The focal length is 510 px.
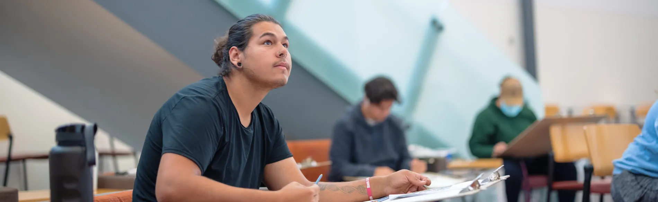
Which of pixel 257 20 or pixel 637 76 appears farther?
pixel 637 76

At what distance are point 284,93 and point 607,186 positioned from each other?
6.13 ft

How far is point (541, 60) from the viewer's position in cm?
848

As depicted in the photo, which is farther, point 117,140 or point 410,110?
point 117,140

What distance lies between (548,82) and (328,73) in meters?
6.37

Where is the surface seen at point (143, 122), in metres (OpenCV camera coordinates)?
(-1.68, 0.19, 4.61)

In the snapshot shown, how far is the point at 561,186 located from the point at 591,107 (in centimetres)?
557

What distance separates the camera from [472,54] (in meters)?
4.12

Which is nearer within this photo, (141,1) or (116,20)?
(141,1)

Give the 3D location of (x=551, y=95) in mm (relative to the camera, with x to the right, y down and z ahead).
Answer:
(3741, -90, 8547)

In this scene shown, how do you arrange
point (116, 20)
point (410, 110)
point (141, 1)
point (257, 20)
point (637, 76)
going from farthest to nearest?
point (637, 76) > point (410, 110) > point (116, 20) > point (141, 1) > point (257, 20)

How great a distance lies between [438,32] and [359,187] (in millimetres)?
2733

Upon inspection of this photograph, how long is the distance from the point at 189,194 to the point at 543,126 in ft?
7.48

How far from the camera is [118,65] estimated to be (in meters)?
3.85

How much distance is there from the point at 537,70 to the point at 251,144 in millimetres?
7969

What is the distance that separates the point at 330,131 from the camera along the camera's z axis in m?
3.62

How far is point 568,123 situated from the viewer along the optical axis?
9.23 feet

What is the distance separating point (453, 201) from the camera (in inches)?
168

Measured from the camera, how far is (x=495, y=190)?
13.0ft

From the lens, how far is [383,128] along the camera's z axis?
2.90m

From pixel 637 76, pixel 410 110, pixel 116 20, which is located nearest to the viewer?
pixel 116 20

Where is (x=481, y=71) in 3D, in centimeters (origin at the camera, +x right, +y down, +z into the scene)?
(126, -25, 419)

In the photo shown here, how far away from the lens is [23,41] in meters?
3.58
